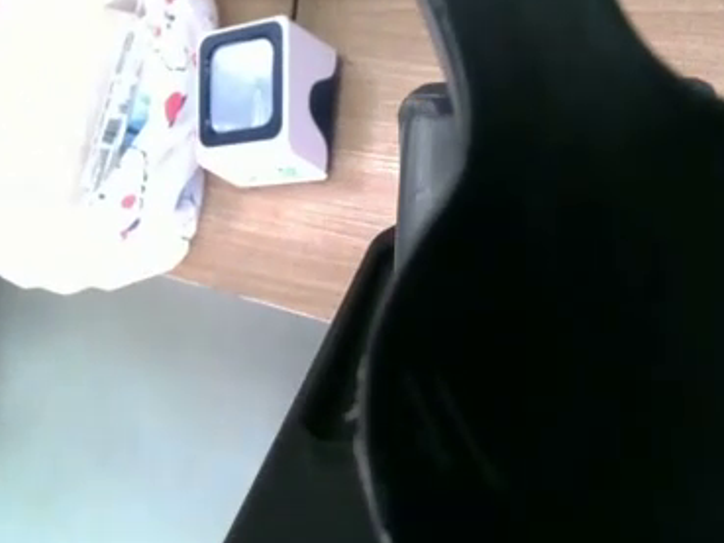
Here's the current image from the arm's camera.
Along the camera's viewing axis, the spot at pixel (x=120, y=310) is 1682 mm out.
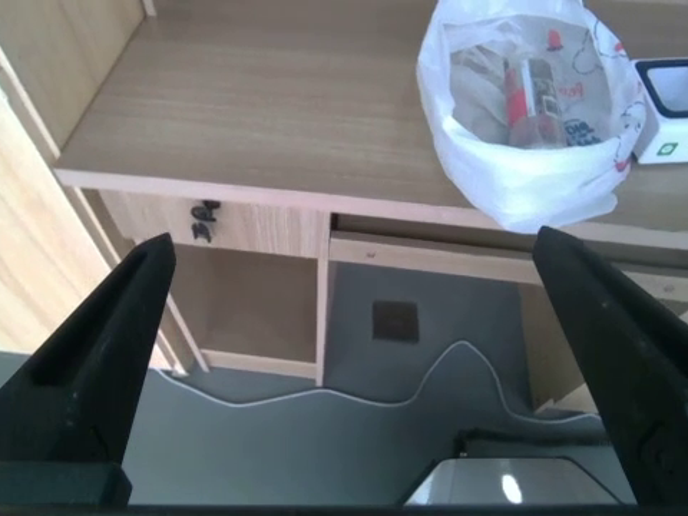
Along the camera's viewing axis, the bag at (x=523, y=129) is 511 mm out.
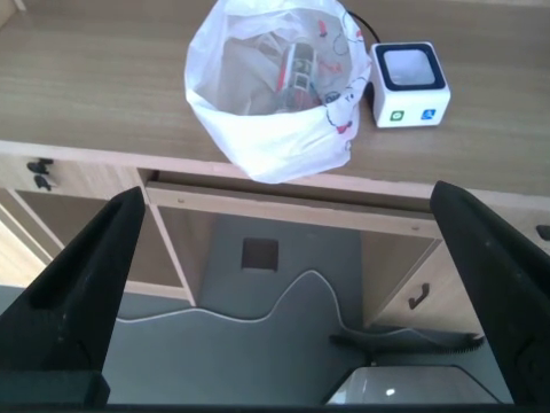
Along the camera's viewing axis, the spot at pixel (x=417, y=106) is 508 mm out.
